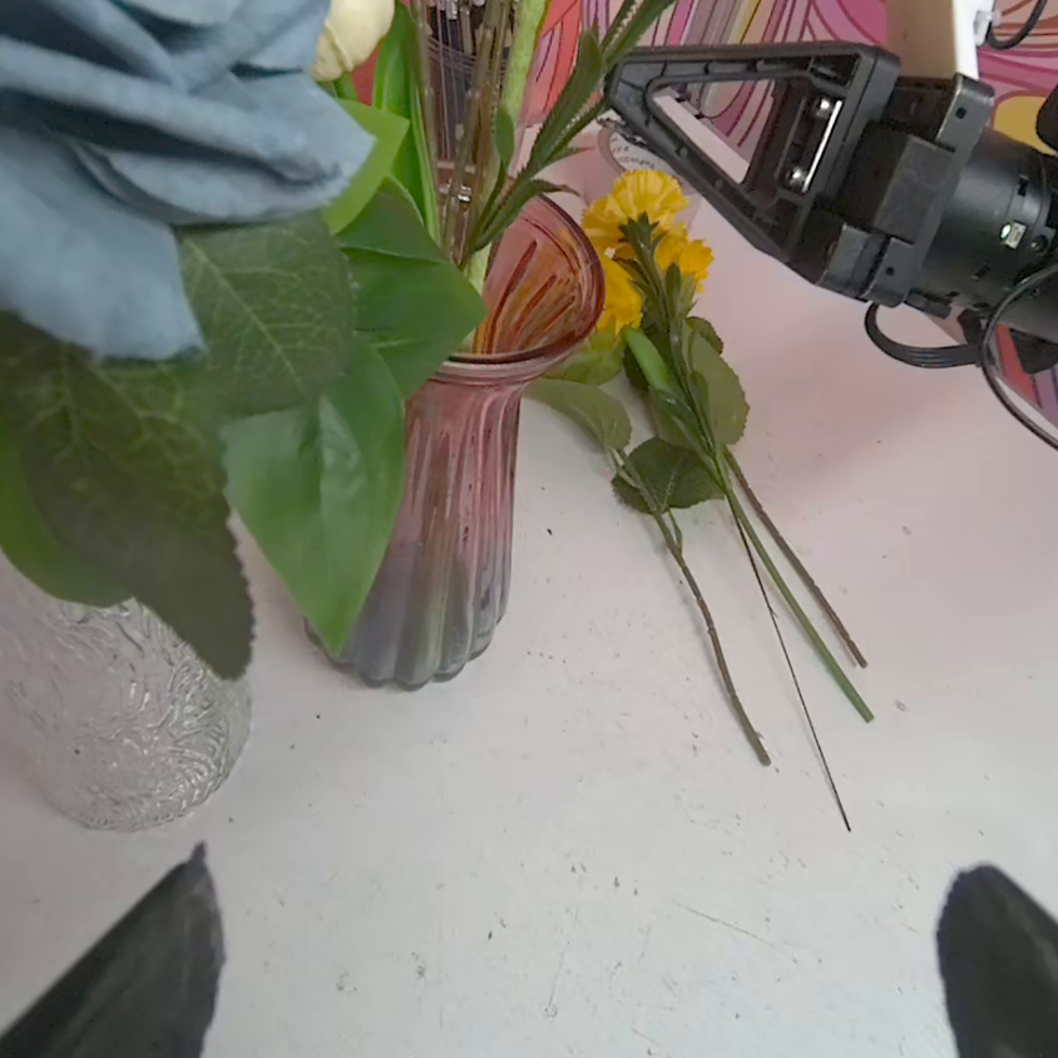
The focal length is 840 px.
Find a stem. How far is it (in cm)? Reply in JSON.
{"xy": [733, 455], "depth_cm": 55.8}
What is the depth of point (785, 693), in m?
0.457
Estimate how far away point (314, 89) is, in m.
0.114
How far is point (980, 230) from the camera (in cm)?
27.8
